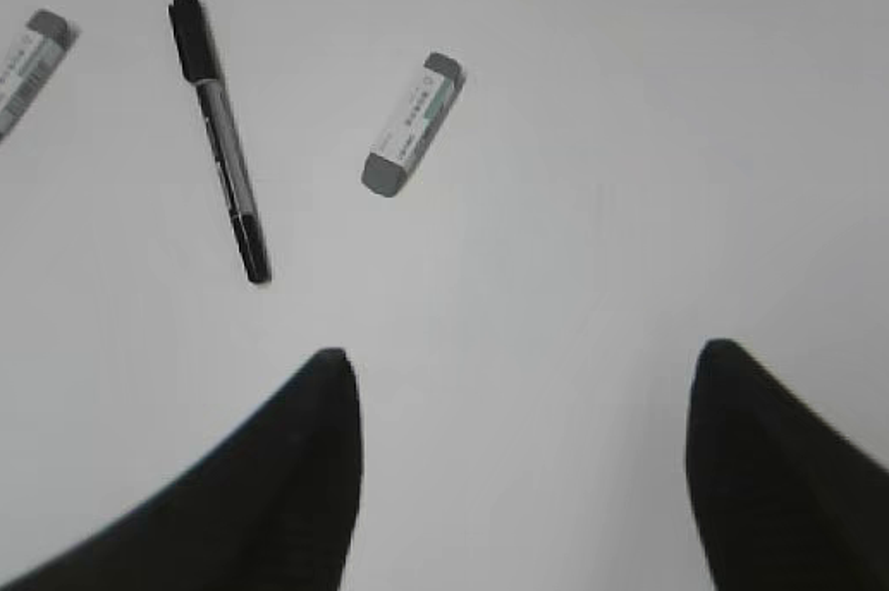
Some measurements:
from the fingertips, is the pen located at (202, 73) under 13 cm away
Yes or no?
no

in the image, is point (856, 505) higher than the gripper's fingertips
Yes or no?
no

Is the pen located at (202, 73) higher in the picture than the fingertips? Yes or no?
yes

